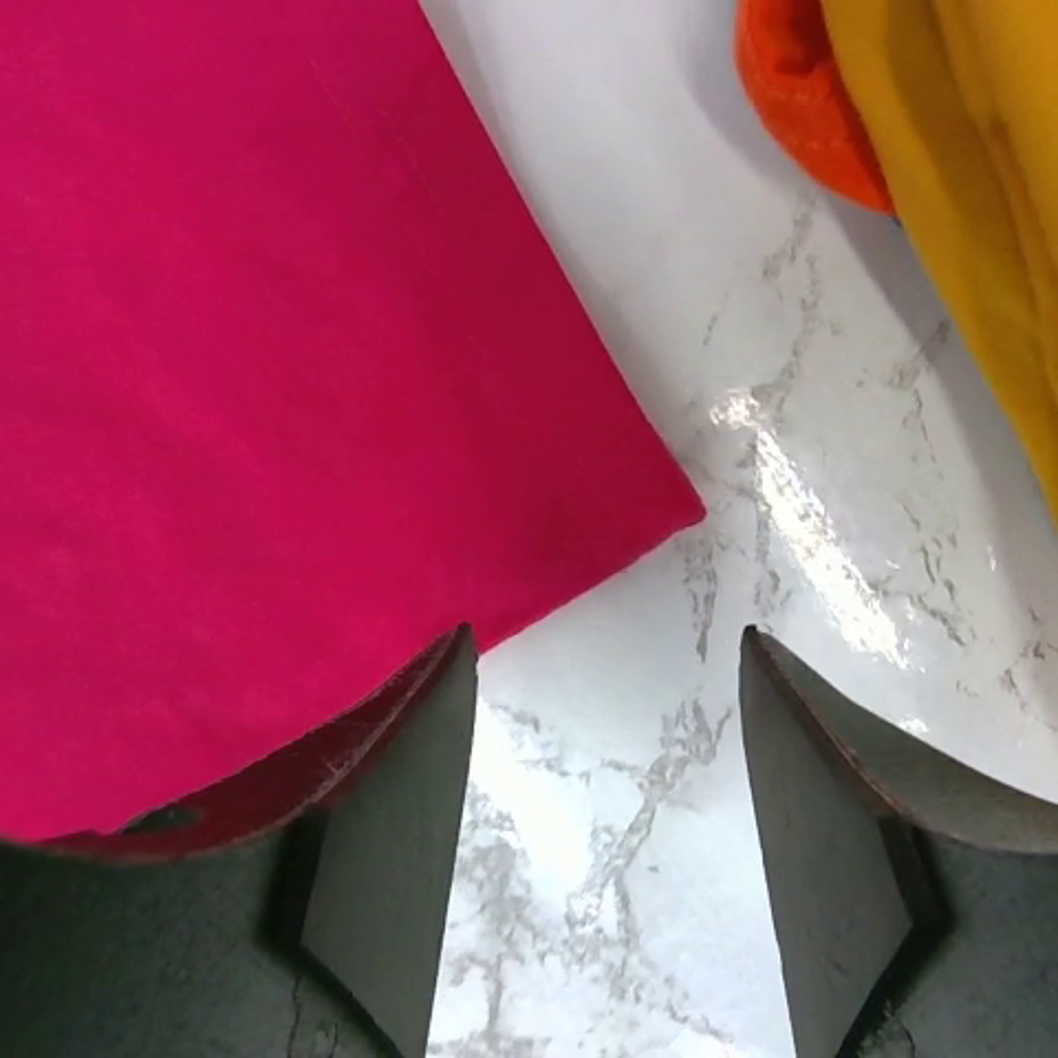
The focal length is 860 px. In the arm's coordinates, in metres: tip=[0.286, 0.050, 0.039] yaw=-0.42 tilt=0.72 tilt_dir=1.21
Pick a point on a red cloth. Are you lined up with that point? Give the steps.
Red cloth: pixel (276, 408)
Going straight down, the gripper lands at: (613, 614)
Error right in the image ≈ -0.064 m
Error up in the image ≈ 0.041 m
Image right, in the arm's axes = (cos(yaw), sin(yaw)) = (cos(-0.42), sin(-0.42)) = (0.913, -0.408)
Image up, in the arm's axes = (-sin(yaw), cos(yaw)) = (0.408, 0.913)
Move = error right * image right + error up * image up = -0.064 * (0.913, -0.408) + 0.041 * (0.408, 0.913) = (-0.042, 0.064) m
Goal = tip + move = (0.286, 0.050) + (-0.042, 0.064) = (0.244, 0.114) m
Distance to move = sqrt((-0.042)^2 + 0.064^2) = 0.077 m
Lined up (within 0.02 m)? 0.077 >= 0.02, so no
